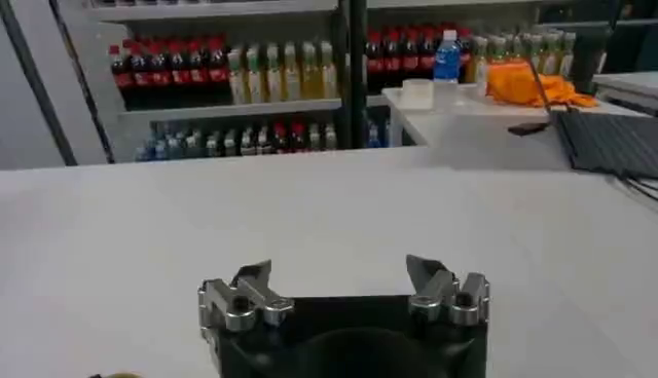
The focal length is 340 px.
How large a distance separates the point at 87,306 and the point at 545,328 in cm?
45.4

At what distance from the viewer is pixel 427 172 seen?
606 millimetres

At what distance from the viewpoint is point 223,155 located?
145.7 centimetres

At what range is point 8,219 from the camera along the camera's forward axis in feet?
1.69

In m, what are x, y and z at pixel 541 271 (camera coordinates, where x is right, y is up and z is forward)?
(0.229, -0.084, 0.372)

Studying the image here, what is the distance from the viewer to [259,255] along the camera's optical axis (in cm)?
41.8

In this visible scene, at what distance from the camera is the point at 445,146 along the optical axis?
2.348ft

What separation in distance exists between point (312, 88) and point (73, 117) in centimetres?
146.9

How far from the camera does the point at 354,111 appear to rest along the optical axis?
50.67 inches

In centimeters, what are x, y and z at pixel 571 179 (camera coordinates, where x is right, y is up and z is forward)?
(39.6, 2.7, 56.1)

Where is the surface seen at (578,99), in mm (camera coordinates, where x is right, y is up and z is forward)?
(690, 271, 948)

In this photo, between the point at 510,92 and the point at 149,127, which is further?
the point at 149,127

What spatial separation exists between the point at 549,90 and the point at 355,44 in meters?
0.62

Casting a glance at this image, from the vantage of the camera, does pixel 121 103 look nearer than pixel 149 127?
Yes

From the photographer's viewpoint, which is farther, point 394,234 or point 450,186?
point 450,186

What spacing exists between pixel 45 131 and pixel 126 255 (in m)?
2.06

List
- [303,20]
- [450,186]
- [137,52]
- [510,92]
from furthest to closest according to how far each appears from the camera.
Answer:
[303,20]
[137,52]
[510,92]
[450,186]

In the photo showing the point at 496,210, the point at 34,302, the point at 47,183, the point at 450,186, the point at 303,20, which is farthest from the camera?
the point at 303,20

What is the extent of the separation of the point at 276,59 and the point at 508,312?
1.22 m

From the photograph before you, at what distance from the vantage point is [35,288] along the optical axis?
38.0cm

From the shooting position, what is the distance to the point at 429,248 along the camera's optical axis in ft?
1.37

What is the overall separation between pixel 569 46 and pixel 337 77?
947 mm

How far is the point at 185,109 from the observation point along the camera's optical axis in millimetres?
1310
